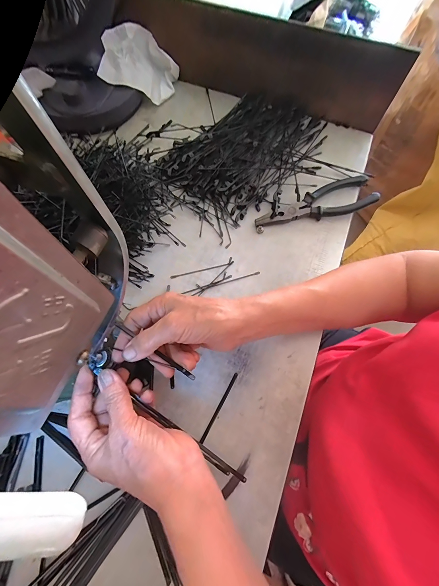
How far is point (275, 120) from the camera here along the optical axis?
428 millimetres

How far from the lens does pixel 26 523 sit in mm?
110

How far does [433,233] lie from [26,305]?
126.8 cm

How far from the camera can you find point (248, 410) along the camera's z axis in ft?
0.964

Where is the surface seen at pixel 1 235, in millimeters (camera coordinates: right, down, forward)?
(-75, -20, 90)

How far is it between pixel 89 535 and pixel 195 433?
12.5 centimetres

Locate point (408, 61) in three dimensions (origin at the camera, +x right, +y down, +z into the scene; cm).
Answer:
(27.0, -33.0, 37.5)

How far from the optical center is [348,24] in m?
1.211

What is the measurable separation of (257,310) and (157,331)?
0.094 meters

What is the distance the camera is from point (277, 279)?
355 millimetres

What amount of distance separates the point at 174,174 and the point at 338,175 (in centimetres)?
25.7

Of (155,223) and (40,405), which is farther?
(155,223)

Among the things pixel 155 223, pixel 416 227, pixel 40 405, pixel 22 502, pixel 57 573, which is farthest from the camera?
pixel 416 227

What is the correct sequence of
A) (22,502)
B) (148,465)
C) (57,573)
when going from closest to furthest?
(22,502)
(148,465)
(57,573)

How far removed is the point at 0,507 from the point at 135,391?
0.469 ft

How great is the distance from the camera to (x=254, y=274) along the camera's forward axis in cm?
35.6

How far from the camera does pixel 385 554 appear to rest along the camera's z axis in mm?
174

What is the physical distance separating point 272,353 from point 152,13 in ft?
1.785

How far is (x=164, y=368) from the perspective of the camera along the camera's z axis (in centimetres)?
25.2

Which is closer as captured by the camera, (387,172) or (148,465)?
(148,465)

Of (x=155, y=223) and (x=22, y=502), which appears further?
(x=155, y=223)

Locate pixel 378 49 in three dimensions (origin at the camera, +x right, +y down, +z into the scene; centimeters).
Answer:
(22.4, -34.2, 37.1)

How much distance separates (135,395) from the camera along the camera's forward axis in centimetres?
25.2
